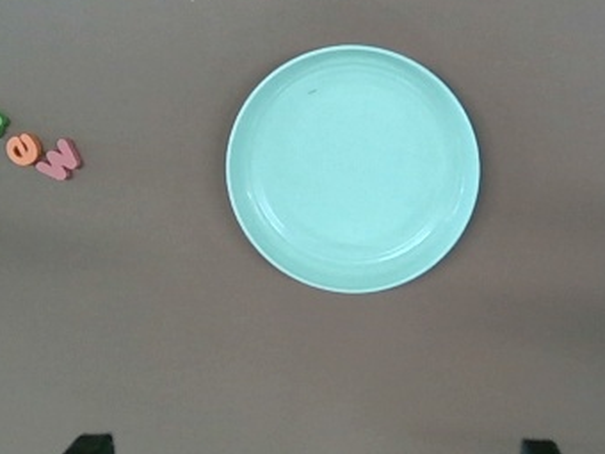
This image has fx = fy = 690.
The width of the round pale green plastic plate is 0.20m.
